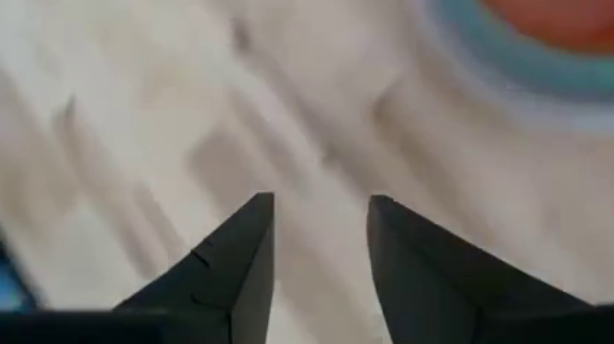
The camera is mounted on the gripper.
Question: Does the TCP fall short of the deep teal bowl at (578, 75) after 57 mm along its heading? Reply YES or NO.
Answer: YES

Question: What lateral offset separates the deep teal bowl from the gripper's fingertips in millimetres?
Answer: right 124 mm

